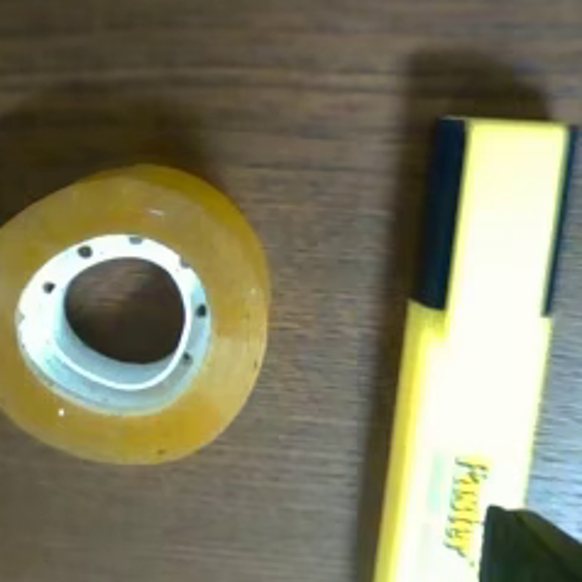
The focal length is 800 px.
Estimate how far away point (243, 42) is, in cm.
14.7
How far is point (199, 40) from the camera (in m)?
0.15
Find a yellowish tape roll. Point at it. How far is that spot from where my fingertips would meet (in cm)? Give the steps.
Where the fingertips would meet: at (191, 547), depth ≈ 9.5 cm
Yellowish tape roll: at (128, 414), depth ≈ 14.9 cm
Forward = object depth − fingertip depth = 14.9 − 9.5 = 5.4 cm
Right of the fingertips ≈ -1.2 cm
Down from the fingertips ≈ -0.5 cm
Total distance = √(forward² + right² + down²) = √(5.4² + (-1.2)² + (-0.5)²) = 5.6 cm
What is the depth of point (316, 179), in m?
0.15
